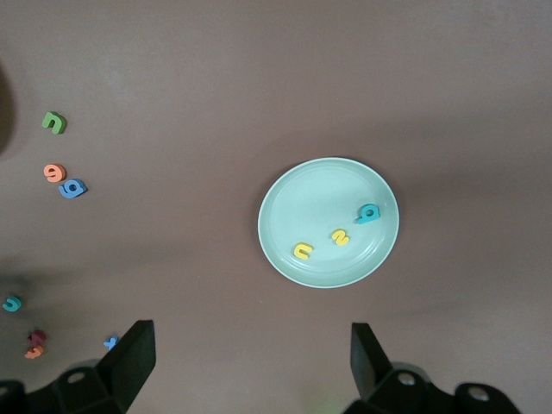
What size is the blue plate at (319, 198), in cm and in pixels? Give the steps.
Physical size ≈ 19.7 cm
Edges: (258, 222), (398, 222)
Size in the image = 398 - 258 = 140 px
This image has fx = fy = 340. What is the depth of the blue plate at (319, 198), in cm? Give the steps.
Distance = focal length × physical size / size in the image = 340 × 19.7 / 140 = 47.8 cm
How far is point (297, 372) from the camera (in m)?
0.59
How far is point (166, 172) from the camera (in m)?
0.47
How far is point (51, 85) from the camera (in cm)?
43.8
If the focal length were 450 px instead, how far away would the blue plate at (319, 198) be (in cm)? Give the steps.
Distance = focal length × physical size / size in the image = 450 × 19.7 / 140 = 63.3 cm
